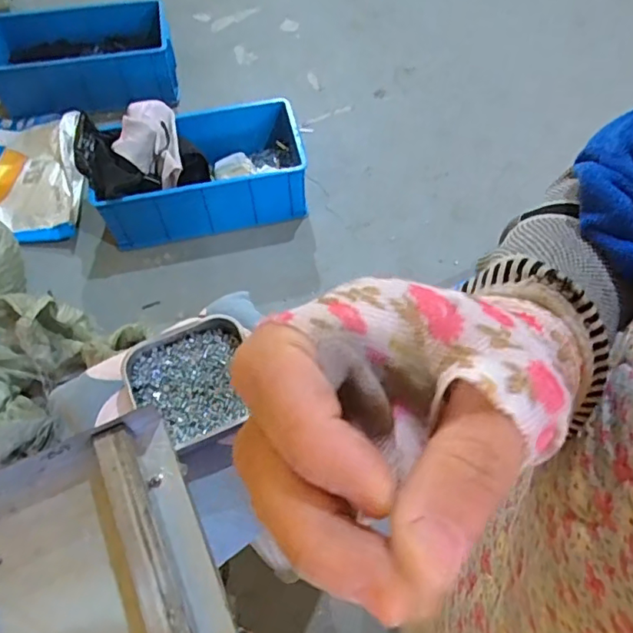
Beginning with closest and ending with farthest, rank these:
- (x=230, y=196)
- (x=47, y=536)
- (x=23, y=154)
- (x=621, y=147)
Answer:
(x=621, y=147) < (x=47, y=536) < (x=230, y=196) < (x=23, y=154)

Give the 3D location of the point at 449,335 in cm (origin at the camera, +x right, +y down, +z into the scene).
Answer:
(3.6, 0.5, 14.9)

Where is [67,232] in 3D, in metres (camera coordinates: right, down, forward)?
(-0.735, -0.249, 1.643)

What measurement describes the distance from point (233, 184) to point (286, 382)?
4.785 feet

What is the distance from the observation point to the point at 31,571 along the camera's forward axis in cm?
45.6

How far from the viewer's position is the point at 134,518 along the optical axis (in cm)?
44.4

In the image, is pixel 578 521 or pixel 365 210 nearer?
pixel 578 521

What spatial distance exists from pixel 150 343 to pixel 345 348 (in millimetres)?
724

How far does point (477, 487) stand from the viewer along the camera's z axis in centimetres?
12.1

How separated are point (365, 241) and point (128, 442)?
51.13 inches

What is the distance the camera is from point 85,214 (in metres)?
1.658

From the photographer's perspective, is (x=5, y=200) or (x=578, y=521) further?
(x=5, y=200)

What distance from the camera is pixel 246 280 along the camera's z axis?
5.365ft

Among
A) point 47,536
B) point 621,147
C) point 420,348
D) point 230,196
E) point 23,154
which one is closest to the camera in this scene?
point 420,348

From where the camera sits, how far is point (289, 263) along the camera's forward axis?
1.657 metres

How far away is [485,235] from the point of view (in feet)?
5.647

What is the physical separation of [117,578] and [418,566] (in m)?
0.415

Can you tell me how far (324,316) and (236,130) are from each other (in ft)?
5.545

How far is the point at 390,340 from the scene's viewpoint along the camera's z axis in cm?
14.4

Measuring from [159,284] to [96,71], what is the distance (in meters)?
0.799

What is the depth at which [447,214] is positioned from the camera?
5.599ft

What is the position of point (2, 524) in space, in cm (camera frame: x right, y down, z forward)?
(-26.8, 17.7, 47.8)

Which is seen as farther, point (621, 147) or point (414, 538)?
point (621, 147)
